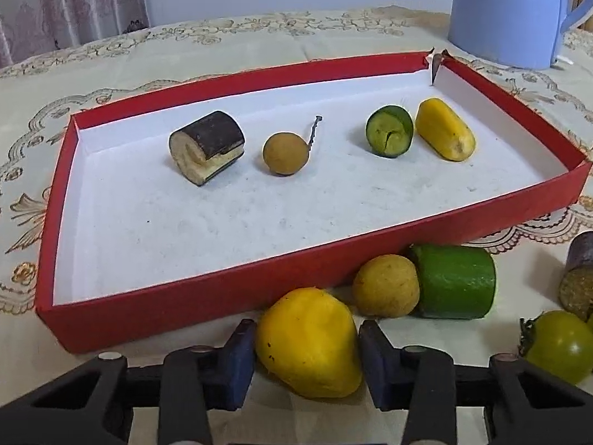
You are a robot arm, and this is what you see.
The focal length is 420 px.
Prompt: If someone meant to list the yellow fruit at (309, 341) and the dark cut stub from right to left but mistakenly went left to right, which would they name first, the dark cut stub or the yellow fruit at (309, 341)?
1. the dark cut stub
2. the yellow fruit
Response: 2

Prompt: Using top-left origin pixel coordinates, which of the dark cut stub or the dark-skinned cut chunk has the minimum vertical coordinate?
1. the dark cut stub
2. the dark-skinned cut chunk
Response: 2

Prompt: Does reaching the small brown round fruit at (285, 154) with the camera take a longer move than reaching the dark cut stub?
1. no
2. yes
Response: 2

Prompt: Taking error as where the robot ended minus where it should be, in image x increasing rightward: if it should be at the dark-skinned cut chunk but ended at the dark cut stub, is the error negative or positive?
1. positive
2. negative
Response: 1

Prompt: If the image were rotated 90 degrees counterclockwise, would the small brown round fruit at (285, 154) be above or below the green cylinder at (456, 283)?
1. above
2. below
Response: 2

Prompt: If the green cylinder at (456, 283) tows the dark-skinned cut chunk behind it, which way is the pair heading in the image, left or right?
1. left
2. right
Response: 2

